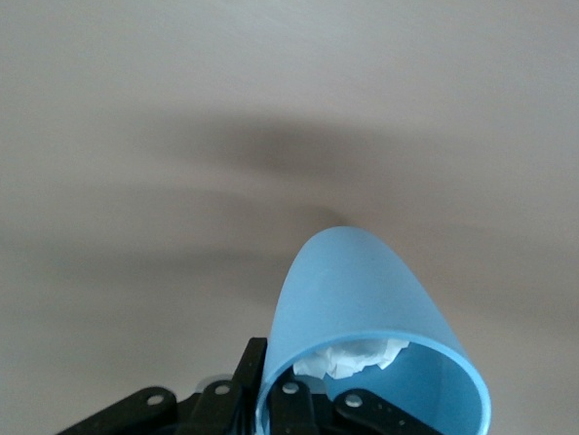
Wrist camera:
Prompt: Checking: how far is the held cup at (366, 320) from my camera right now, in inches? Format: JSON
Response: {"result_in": 4.4}

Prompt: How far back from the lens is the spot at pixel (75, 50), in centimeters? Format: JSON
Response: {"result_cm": 23.5}

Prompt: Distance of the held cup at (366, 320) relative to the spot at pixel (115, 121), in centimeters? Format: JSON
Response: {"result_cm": 21.8}

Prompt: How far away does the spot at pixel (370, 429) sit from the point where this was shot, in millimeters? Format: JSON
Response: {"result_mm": 98}

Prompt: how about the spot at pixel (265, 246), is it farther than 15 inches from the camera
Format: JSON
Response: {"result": false}

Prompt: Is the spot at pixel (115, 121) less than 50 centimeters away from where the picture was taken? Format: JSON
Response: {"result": true}

